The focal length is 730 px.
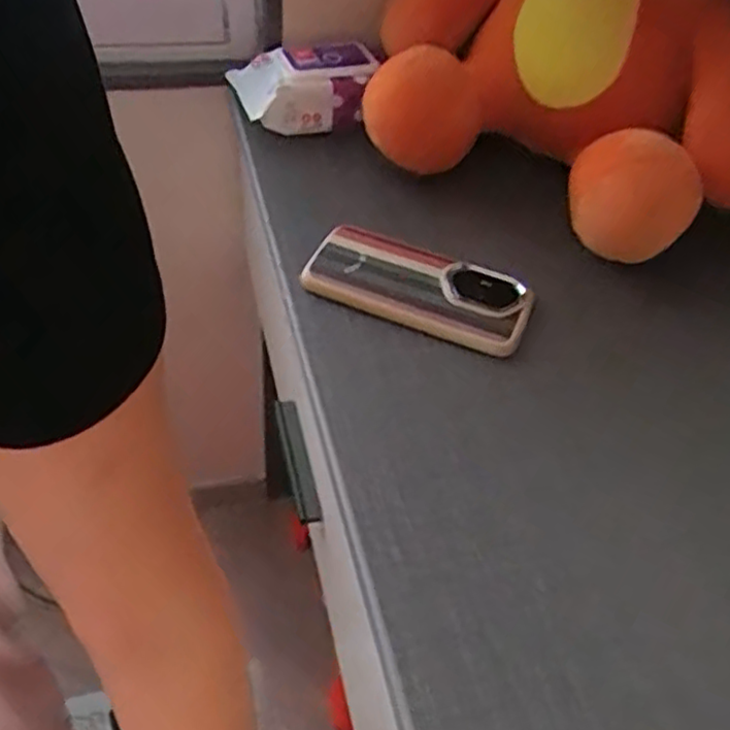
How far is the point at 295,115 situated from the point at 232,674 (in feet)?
1.435

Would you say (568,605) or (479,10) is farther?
(479,10)

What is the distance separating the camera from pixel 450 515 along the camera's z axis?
1.450 ft

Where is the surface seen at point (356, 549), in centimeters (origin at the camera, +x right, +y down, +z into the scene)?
(-0.5, 10.5, 41.5)

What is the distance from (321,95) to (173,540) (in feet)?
1.395

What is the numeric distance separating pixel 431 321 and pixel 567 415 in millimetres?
112

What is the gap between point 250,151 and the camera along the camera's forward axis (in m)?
0.588

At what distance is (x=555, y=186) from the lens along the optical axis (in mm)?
570

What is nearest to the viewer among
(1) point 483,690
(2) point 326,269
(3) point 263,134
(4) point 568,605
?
(1) point 483,690

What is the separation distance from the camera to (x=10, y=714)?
60.8 cm

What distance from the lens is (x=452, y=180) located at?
0.649 meters

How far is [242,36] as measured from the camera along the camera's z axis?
62.1 centimetres

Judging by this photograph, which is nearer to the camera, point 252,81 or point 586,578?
point 586,578

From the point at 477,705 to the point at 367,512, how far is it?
119mm

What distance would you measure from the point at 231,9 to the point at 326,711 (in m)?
0.822

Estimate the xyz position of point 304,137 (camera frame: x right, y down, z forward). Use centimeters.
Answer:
(-5.0, -18.9, 60.3)

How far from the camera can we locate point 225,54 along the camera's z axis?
63.7 centimetres

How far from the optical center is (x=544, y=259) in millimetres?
601

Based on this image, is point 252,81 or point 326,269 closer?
point 326,269

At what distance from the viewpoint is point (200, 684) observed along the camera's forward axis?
321 millimetres

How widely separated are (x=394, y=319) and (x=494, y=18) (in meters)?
0.226

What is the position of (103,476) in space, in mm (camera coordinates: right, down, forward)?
(-88, 38, 244)

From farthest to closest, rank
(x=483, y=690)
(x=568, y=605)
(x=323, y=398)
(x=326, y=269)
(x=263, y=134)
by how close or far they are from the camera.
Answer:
(x=263, y=134), (x=326, y=269), (x=323, y=398), (x=568, y=605), (x=483, y=690)
